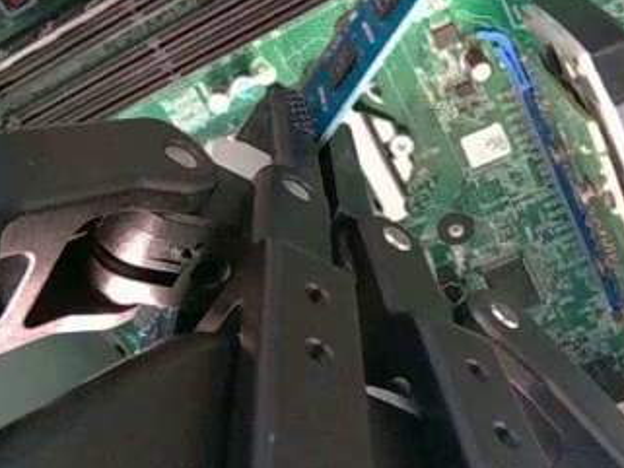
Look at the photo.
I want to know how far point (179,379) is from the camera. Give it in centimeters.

Around 8.1 centimeters.

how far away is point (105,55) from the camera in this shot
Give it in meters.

Somewhere near 0.226 meters.

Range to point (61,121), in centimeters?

Somewhere near 23.3 centimeters.

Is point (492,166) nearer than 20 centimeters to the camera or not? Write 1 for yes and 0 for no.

0

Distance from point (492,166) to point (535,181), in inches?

They're about 0.6 inches apart.

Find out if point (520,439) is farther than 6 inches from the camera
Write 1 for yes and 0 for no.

0

